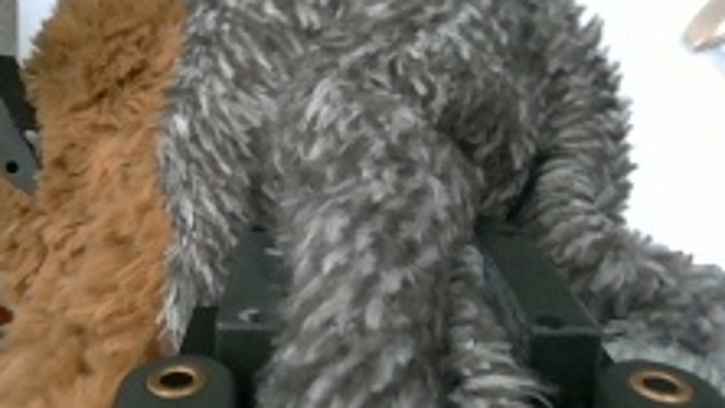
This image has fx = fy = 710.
I need to know if the spot at pixel (426, 350) is closer than 3.9cm to the camera. True or false?

False

Could you check which is nearer to the camera, the spot at pixel (96, 70) or the spot at pixel (520, 305)?

The spot at pixel (520, 305)

which is deeper the spot at pixel (569, 164) or the spot at pixel (373, 295)

The spot at pixel (569, 164)

